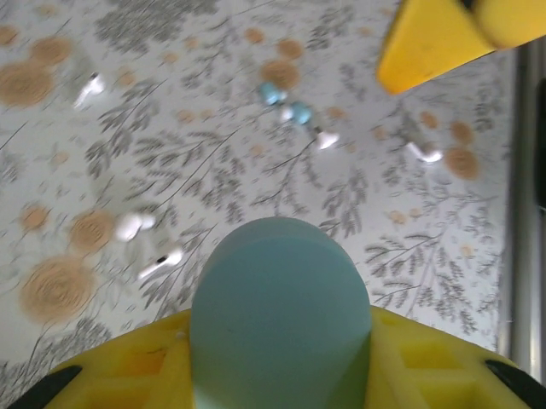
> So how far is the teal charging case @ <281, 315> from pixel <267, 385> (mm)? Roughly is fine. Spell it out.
Fifteen millimetres
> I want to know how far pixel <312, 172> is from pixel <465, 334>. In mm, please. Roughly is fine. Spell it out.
One hundred seventy-six millimetres
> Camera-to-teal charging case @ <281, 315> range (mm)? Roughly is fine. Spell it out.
Sixty-eight millimetres
